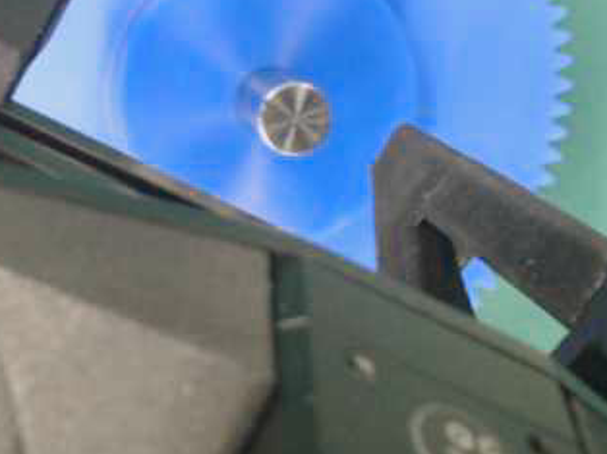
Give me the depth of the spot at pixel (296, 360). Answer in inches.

3.7 in

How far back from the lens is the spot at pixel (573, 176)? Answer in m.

0.250 m

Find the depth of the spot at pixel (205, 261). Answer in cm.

10.2 cm

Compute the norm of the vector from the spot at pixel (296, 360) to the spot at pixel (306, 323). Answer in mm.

5 mm

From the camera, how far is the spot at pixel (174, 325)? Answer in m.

0.092 m

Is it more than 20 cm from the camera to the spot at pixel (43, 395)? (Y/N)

N

